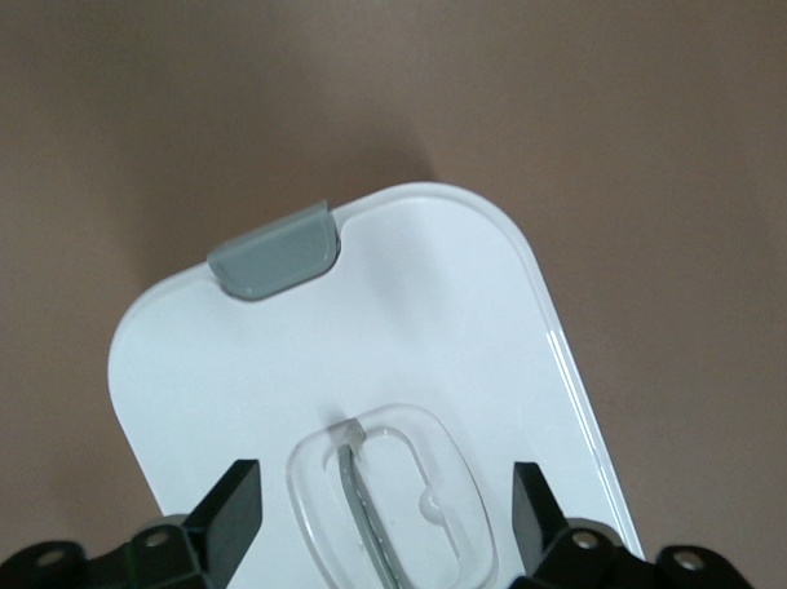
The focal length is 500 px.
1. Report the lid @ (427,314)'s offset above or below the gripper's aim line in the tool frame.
50 mm up.
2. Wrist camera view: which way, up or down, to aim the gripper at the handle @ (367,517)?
Down.
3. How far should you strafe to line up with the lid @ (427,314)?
15 mm to the right.
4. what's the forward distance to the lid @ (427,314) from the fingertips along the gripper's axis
93 mm.
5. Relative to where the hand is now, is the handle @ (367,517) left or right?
Left.
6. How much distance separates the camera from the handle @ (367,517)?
269 mm.
